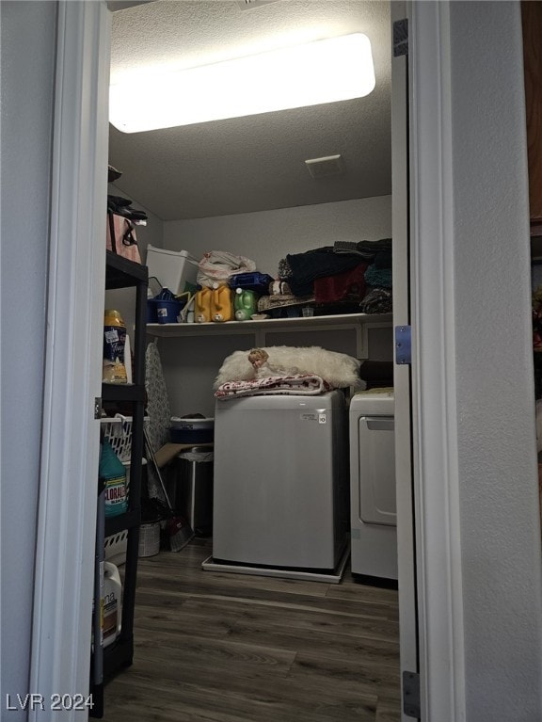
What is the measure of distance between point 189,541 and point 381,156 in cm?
269

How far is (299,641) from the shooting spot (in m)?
1.79

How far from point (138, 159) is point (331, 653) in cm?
276

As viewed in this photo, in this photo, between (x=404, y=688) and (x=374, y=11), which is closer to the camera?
(x=404, y=688)

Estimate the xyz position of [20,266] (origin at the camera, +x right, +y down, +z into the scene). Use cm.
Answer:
(-62, -23, 116)

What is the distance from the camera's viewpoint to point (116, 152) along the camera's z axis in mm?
2777

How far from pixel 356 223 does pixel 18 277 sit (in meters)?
2.74

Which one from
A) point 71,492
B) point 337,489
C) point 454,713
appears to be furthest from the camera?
point 337,489

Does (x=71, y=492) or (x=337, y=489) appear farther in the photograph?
(x=337, y=489)

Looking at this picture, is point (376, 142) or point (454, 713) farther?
point (376, 142)

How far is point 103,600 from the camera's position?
4.92 ft

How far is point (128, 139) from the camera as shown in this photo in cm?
263

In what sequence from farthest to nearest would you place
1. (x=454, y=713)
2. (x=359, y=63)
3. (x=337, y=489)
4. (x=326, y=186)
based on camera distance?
1. (x=326, y=186)
2. (x=337, y=489)
3. (x=359, y=63)
4. (x=454, y=713)

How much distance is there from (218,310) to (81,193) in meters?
2.05

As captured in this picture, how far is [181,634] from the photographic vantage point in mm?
1830

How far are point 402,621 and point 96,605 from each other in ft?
2.81

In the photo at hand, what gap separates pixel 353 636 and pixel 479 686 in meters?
1.07

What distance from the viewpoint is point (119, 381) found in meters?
1.54

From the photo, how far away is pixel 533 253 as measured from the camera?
134 cm

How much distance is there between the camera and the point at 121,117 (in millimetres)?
2302

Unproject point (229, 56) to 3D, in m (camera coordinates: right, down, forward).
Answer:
(-0.18, -1.32, 2.04)

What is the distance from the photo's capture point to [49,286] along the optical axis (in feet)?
3.77

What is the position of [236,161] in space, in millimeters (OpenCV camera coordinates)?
(-210, -1223, 2884)
